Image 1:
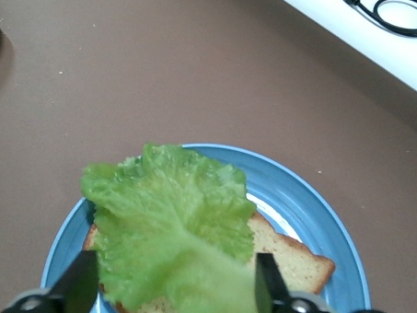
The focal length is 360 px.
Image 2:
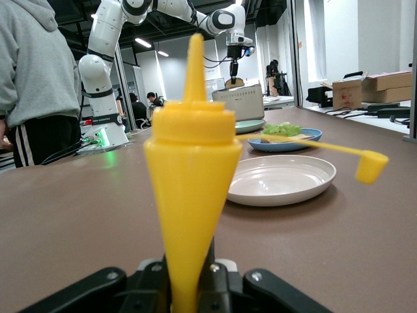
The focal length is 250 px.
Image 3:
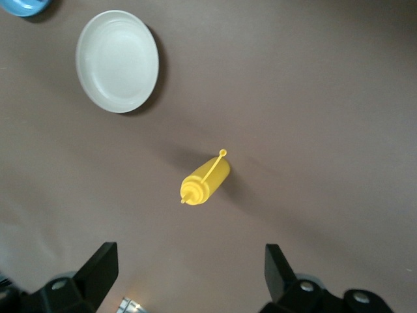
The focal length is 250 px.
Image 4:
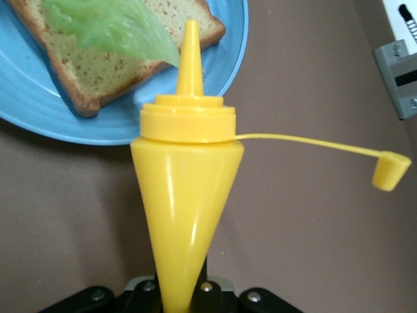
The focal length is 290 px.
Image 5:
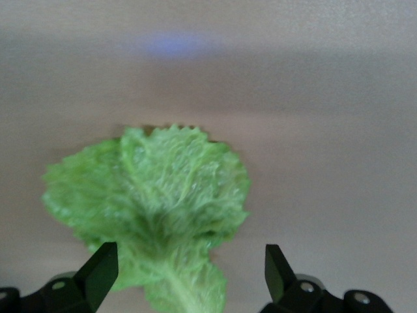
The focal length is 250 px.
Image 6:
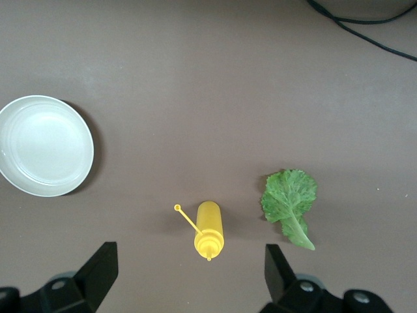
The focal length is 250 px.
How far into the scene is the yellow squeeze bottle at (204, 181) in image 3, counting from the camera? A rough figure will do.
Estimated at 38 cm.
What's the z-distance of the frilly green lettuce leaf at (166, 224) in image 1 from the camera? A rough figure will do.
Roughly 21 cm from the viewpoint.
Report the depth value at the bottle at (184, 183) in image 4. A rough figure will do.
Roughly 10 cm from the viewpoint.
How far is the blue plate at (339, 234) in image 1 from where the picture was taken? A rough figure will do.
I'd say 24 cm.
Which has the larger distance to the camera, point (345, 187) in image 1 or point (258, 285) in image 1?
I think point (345, 187) in image 1.
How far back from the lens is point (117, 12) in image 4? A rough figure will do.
Somewhere near 14 cm.
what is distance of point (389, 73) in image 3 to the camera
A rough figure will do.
I'd say 39 cm.
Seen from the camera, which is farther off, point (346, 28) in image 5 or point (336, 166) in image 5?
Point (336, 166) in image 5 sits farther back.
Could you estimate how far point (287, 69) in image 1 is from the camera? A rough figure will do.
Close to 38 cm.
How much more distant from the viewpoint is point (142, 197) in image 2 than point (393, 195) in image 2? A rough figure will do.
Something like 14 cm.
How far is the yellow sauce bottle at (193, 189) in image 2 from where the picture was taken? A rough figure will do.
I'd say 10 cm.
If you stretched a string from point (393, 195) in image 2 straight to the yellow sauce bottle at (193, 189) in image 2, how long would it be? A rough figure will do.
34 cm
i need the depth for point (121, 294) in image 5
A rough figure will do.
Around 20 cm.
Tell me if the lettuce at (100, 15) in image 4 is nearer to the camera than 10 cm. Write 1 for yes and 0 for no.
0
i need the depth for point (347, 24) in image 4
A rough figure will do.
That's 29 cm.
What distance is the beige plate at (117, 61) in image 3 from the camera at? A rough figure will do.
It's roughly 53 cm from the lens.
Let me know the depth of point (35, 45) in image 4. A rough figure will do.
That's 17 cm.
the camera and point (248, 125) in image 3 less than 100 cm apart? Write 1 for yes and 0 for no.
1
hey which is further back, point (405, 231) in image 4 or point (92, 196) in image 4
Point (405, 231) in image 4 is the more distant one.
